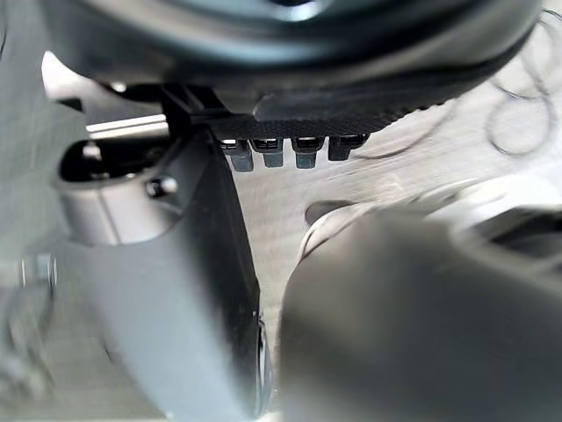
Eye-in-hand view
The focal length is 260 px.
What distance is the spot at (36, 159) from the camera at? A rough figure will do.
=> 70 cm
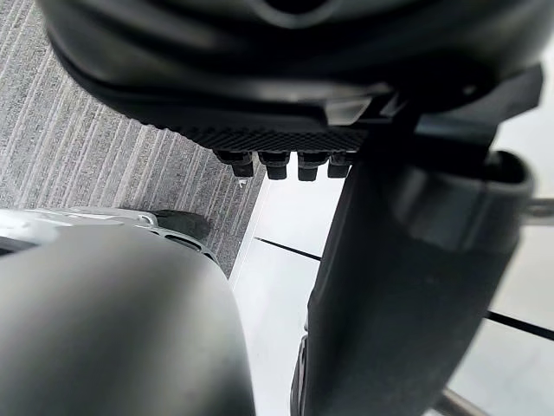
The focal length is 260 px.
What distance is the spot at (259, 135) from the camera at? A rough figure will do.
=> 6 cm
